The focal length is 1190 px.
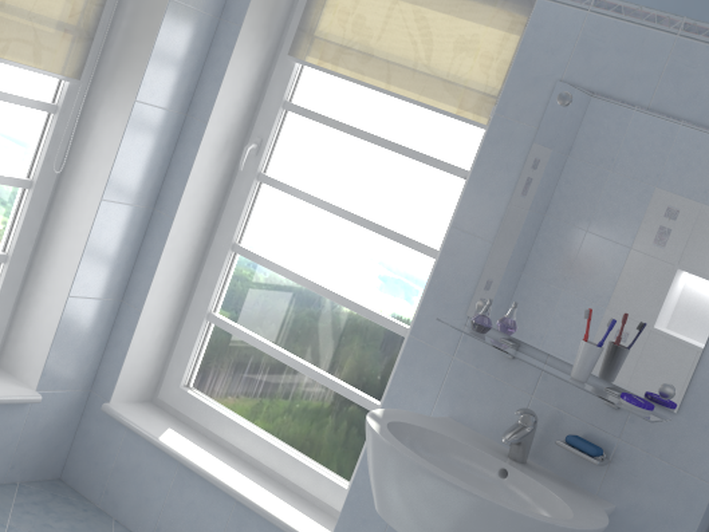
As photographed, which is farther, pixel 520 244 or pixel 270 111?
pixel 270 111

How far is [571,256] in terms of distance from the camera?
10.3 feet

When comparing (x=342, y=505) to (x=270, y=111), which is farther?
(x=270, y=111)

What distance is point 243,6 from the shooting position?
3.81 meters

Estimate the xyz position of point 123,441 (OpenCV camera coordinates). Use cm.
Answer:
(-77, 58, 393)

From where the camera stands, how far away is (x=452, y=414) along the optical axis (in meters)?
3.30

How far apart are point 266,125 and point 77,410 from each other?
116 cm

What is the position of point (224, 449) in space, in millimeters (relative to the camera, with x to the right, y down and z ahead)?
(-434, 612, 3960)

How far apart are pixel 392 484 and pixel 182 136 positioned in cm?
156

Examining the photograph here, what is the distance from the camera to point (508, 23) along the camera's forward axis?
3.50m

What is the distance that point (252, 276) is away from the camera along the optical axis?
3.96 m

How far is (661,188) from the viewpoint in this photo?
3.04 meters

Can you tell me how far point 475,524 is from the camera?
2.72 m

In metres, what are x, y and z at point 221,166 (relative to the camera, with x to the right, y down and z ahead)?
(-0.45, -0.33, 3.98)

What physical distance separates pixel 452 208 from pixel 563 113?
0.53m

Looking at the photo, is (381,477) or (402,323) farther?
(402,323)

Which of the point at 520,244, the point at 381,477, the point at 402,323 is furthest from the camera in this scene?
the point at 402,323

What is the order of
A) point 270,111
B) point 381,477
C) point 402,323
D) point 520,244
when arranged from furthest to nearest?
1. point 270,111
2. point 402,323
3. point 520,244
4. point 381,477

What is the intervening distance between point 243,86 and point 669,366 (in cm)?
169

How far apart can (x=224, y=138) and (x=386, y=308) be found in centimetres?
81

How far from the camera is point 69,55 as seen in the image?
3.63 meters

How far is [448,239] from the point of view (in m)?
3.35

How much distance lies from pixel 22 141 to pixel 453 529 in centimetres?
184
